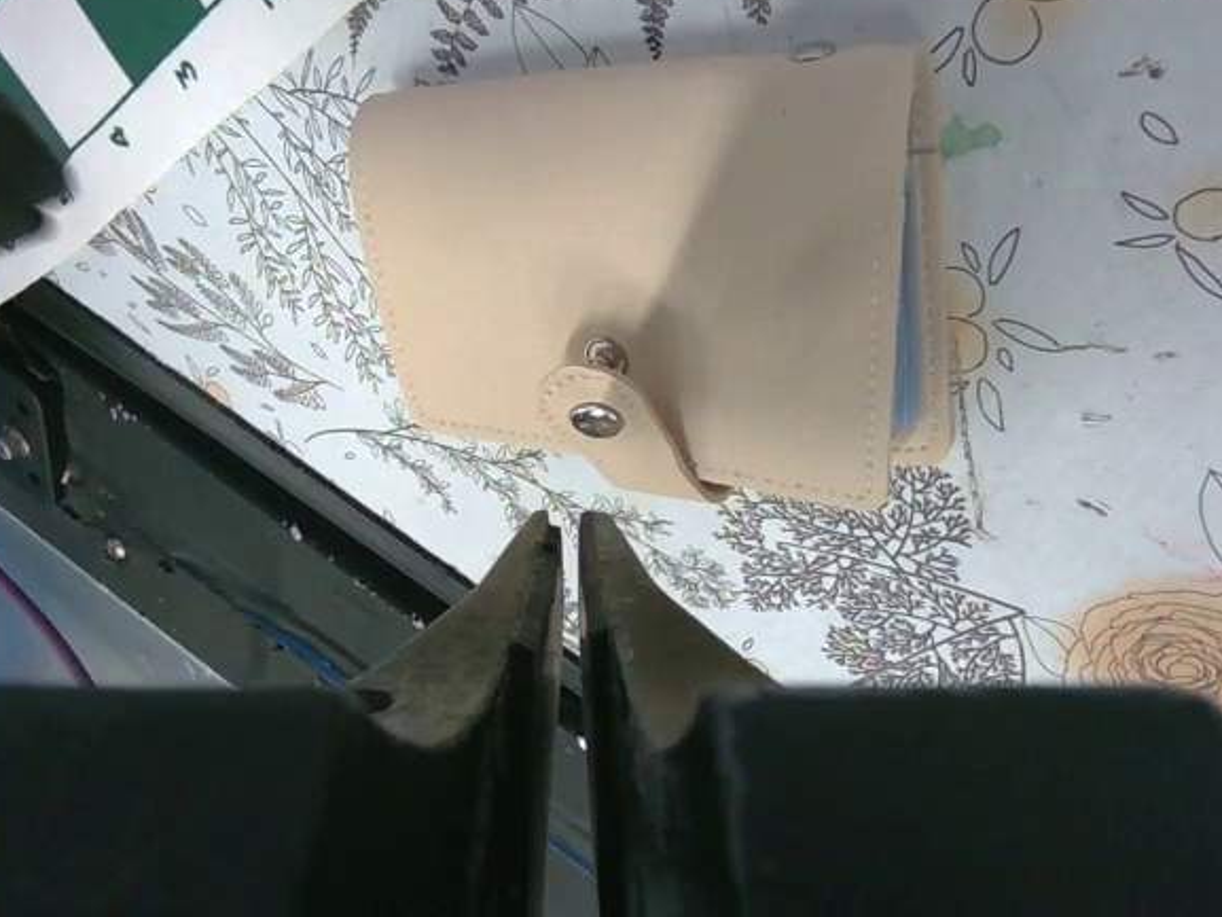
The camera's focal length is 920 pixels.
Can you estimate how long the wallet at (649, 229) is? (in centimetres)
10.9 centimetres
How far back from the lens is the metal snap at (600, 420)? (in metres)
0.169 metres
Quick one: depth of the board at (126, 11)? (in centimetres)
20.9 centimetres
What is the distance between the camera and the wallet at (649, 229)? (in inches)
6.2 inches
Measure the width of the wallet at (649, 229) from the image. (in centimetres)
7.7 centimetres
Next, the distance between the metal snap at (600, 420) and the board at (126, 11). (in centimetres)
14.8 centimetres
